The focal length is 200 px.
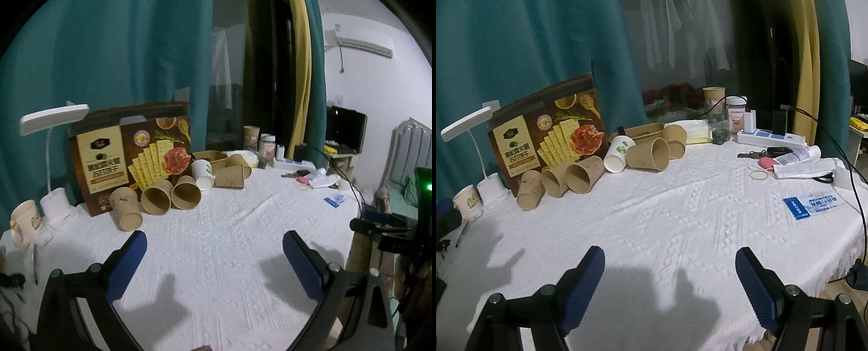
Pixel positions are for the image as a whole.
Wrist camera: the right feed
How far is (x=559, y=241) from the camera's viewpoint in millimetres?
317

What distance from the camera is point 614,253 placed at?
273 mm

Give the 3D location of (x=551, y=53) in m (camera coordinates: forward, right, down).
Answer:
(0.498, -0.324, -0.392)

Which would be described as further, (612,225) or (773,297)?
(612,225)

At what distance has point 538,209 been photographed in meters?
0.430

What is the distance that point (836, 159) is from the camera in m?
0.305

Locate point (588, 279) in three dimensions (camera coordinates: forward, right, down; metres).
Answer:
(0.089, -0.033, 0.051)

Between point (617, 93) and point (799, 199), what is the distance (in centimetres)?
54.5

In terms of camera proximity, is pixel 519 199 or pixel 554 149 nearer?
pixel 519 199

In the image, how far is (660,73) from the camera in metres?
1.001

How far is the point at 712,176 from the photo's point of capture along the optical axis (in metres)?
0.406

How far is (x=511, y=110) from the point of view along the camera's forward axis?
1.393ft

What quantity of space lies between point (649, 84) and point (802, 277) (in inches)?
40.82

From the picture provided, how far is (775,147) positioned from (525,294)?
23.31 inches

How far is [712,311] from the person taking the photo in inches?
6.69

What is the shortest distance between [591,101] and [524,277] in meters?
0.421
